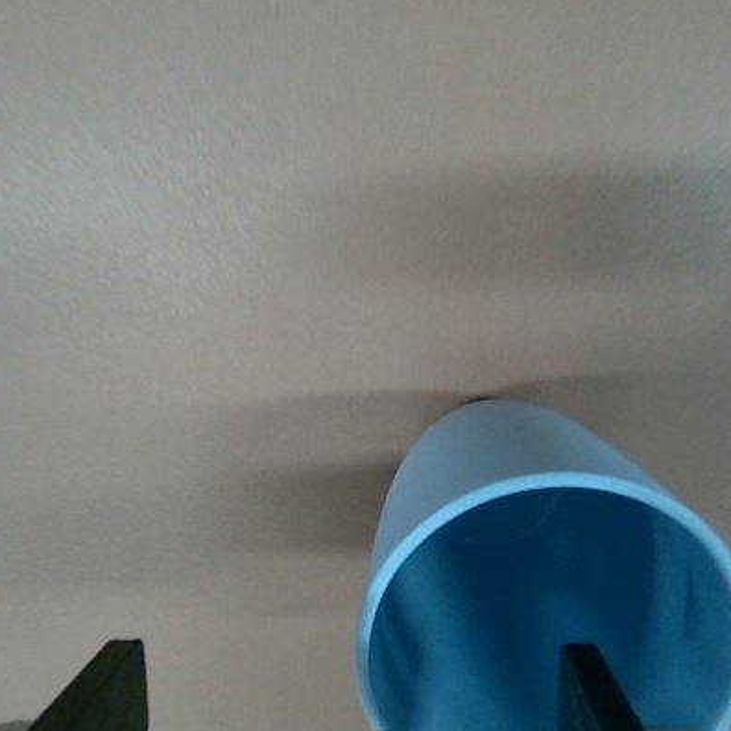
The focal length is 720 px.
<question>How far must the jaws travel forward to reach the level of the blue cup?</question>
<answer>7.0 cm</answer>
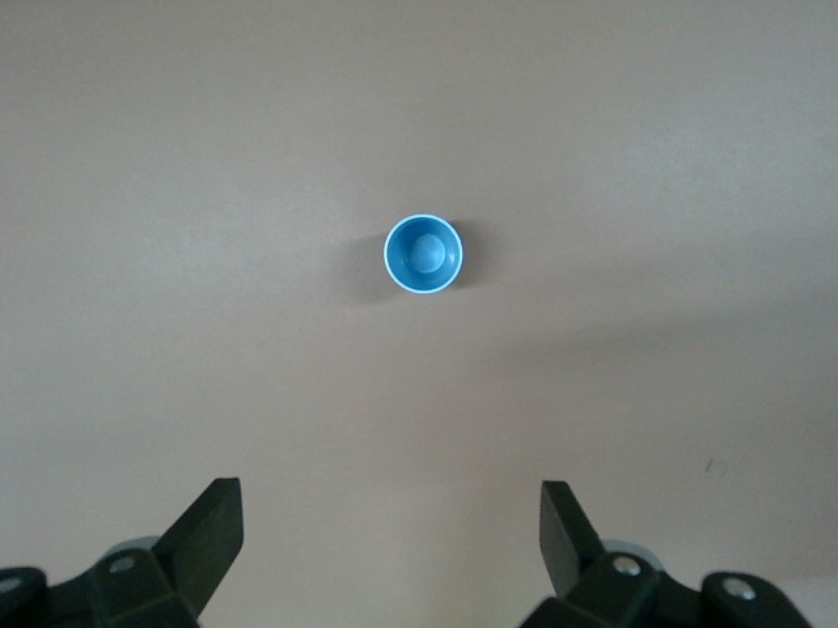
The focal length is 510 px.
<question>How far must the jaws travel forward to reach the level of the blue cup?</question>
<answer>43.6 cm</answer>
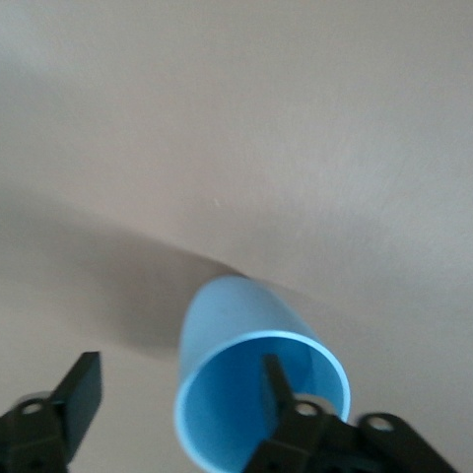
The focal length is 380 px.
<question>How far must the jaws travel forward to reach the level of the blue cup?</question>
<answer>0.6 cm</answer>
